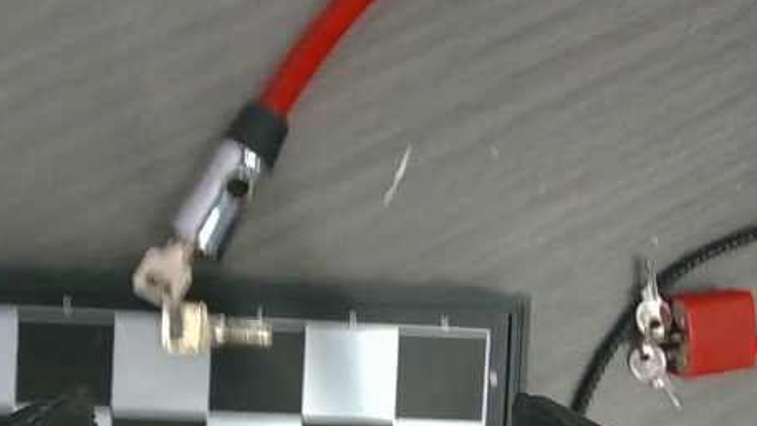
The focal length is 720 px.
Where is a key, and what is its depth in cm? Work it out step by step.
Pixel: (197, 330)
Edge pixels: (163, 329), (269, 329)
Size in the image = 269 - 163 = 106 px
Real size: about 3.9 cm
Distance = focal length * real size / size in the image = 720 * 3.9 / 106 = 26.5 cm
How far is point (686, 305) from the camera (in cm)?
28.5
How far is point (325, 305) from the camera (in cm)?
27.2
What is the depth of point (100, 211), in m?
0.283
